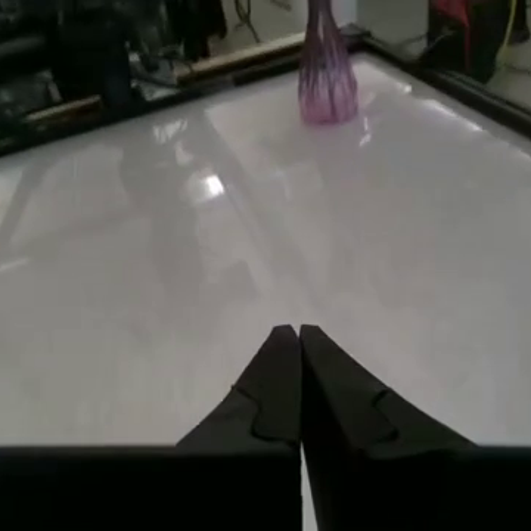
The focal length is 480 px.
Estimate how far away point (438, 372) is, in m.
0.279
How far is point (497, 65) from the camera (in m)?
2.489
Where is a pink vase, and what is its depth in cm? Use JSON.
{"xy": [326, 74], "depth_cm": 52.5}
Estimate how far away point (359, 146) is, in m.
0.501
